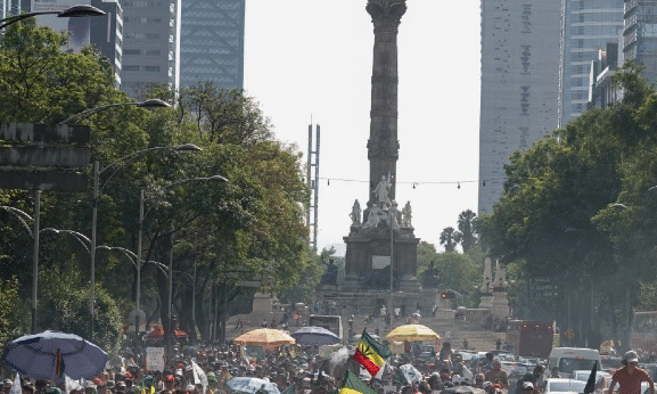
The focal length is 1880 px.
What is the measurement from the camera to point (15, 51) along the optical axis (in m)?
56.0

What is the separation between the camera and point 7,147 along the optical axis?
3214 cm

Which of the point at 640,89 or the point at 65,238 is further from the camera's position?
the point at 640,89

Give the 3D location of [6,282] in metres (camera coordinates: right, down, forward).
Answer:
(-7.21, 1.93, 42.25)

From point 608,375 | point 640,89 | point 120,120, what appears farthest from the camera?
point 640,89

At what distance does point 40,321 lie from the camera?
187 feet

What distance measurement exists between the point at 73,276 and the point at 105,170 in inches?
608

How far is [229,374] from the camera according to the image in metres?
41.6

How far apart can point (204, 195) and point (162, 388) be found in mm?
29772

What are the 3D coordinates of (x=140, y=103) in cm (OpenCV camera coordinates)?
(-349, -174, 3516)

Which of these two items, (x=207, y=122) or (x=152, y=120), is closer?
(x=152, y=120)

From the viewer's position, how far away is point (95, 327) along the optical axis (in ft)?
179

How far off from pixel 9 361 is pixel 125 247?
4003 cm

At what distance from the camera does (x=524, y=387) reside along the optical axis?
82.4 ft

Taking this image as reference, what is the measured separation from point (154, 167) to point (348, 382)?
45.5 metres

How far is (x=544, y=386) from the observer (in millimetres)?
36722

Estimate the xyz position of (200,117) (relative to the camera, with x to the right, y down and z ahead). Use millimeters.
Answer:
(-5227, -3239, 77535)

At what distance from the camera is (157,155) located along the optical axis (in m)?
60.1

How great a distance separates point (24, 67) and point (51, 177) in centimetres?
2311

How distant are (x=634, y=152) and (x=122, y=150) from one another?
75.2ft

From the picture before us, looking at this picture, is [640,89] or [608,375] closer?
[608,375]

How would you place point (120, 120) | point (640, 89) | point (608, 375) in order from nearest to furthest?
point (608, 375), point (120, 120), point (640, 89)

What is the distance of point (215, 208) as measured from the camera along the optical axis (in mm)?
61449
